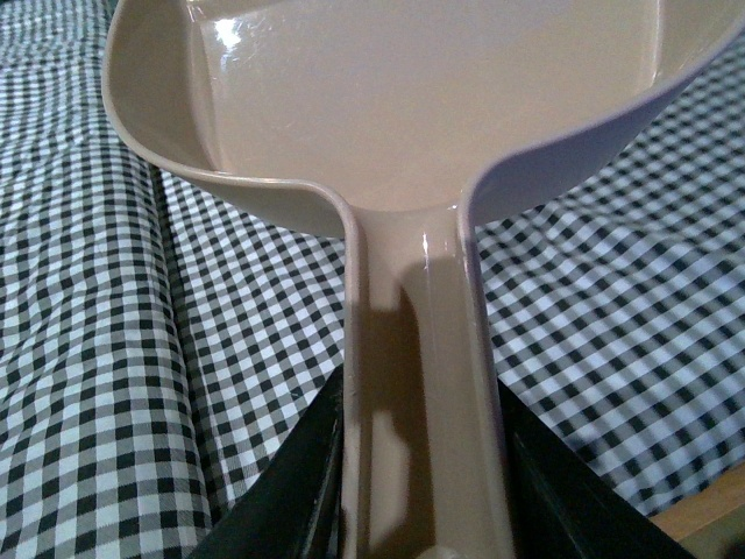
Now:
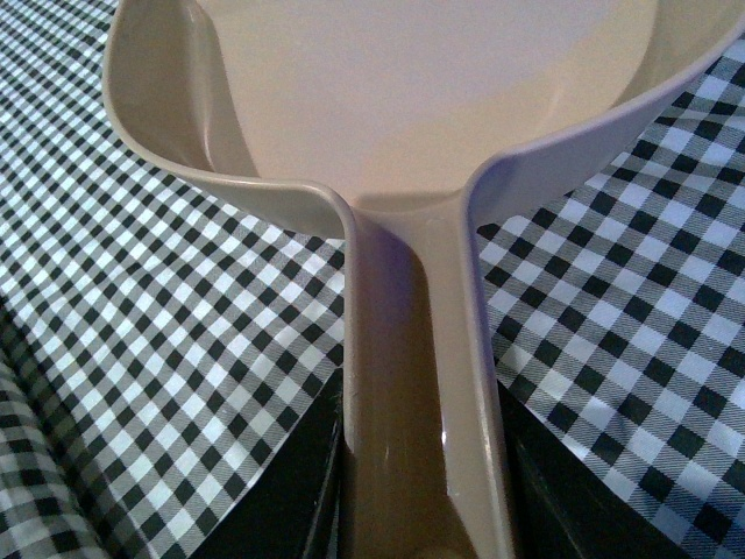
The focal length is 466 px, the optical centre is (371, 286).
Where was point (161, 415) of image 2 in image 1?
[231, 304]
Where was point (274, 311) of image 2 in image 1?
[314, 275]
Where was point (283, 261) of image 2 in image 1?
[331, 252]
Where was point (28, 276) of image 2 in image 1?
[187, 208]
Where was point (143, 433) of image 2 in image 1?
[218, 309]
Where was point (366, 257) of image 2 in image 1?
moved
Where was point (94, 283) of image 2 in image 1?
[223, 225]
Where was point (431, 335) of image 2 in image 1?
moved
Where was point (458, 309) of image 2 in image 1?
moved
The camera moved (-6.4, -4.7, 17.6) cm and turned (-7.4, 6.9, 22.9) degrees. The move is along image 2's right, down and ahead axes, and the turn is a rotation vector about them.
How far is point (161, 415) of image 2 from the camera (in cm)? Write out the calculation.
Match in image 1: (231, 304)
Lens distortion: small
Without the rotation = (231, 304) rotated by (7.4, -6.9, -22.9) degrees = (176, 311)
Parallax in y = 311 − 415 = -104 px
Pixels from centre = 311 − 286 = 25 px
Depth = (focal length × move down − pixels from centre × move ahead) ÷ parallax = (466 × (-4.7) − 25 × 17.6) ÷ (-104) = (-2190.2 − 440) ÷ (-104) = -2630.2 ÷ (-104) = 25.3 cm
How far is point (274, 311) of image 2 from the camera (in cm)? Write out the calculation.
Match in image 1: (314, 275)
Lens distortion: small
Without the rotation = (314, 275) rotated by (7.4, -6.9, -22.9) degrees = (245, 250)
Parallax in y = 250 − 311 = -61 px
Pixels from centre = 250 − 286 = -36 px
Depth = (focal length × move down − pixels from centre × move ahead) ÷ parallax = (466 × (-4.7) − (-36) × 17.6) ÷ (-61) = (-2190.2 − (-633.6)) ÷ (-61) = -1556.6 ÷ (-61) = 25.5 cm
